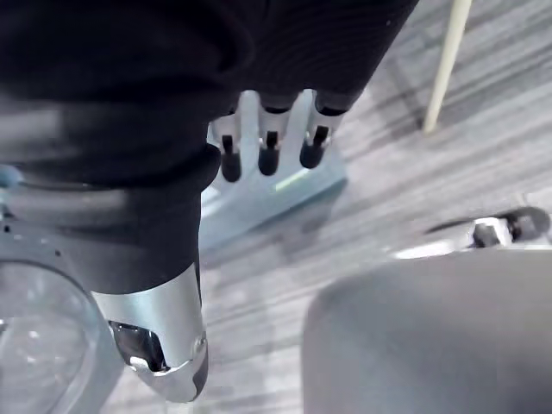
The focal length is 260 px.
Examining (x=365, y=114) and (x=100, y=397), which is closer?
(x=100, y=397)

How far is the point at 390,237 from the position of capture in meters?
0.582

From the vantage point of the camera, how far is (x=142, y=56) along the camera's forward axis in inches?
1.65

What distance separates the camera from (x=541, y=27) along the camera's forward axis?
538 mm

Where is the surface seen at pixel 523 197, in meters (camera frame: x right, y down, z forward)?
(0.485, -0.038, 0.493)

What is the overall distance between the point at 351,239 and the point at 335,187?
139 millimetres

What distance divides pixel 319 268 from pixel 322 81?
0.595m

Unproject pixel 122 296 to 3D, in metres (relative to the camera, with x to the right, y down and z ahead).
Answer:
(-0.043, 0.023, 0.077)

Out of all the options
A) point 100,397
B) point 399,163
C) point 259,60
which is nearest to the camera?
point 259,60

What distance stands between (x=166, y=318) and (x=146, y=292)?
1.3 centimetres

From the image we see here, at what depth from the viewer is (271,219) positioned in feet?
2.384

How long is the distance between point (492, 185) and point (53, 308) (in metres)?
0.829

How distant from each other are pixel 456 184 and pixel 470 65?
0.934 feet

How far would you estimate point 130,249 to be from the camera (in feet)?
0.227

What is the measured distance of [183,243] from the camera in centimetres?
7.8

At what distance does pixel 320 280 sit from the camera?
2.062 feet

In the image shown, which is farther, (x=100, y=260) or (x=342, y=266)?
(x=342, y=266)

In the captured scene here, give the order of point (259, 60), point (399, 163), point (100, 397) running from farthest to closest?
1. point (399, 163)
2. point (100, 397)
3. point (259, 60)

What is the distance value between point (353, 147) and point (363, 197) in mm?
138

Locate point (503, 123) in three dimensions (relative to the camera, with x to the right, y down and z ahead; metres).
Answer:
(0.485, -0.194, 0.535)

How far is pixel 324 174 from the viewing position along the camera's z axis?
21.31 inches

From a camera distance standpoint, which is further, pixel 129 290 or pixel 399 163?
pixel 399 163

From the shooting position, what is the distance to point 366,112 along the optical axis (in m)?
0.674
